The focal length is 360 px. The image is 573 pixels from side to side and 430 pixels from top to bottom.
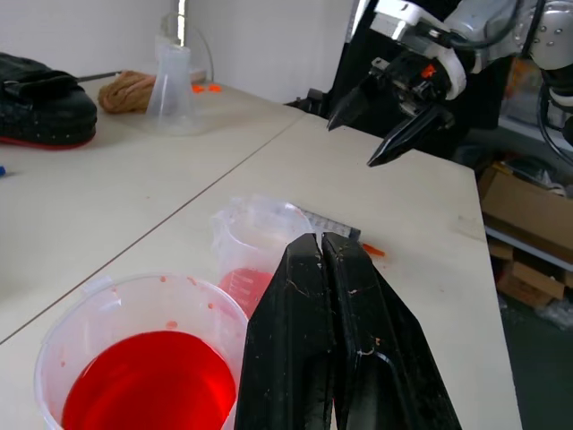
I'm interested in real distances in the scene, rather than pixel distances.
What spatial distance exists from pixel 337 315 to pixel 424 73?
0.29m

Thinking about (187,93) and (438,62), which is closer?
(438,62)

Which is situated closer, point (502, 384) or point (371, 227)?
point (502, 384)

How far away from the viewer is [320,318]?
0.06 m

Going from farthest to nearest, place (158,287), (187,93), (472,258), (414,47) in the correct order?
(187,93), (472,258), (414,47), (158,287)

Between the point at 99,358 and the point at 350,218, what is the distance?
0.35 meters

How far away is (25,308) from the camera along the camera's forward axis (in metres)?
0.26

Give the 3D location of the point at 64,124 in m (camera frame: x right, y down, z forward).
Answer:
(-0.279, -0.118, 0.445)

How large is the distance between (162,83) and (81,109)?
4.93 inches

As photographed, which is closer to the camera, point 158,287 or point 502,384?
point 158,287

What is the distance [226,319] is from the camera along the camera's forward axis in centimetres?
20.2

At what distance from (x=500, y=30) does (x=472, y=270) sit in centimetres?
27.3

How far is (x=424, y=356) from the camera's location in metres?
0.06

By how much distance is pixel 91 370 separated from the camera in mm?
186

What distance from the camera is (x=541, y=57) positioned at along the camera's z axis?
313mm

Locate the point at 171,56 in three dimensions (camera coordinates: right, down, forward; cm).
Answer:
(-16.9, -24.2, 52.6)

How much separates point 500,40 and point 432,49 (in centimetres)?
6.6

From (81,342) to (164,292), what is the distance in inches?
1.88

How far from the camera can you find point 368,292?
6.7 centimetres

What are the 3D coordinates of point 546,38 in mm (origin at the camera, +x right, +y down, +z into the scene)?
(227, -155, 300)

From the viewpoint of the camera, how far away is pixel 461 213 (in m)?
0.56

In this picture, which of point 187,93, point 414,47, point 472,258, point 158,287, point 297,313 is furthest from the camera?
point 187,93

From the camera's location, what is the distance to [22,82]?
0.41m
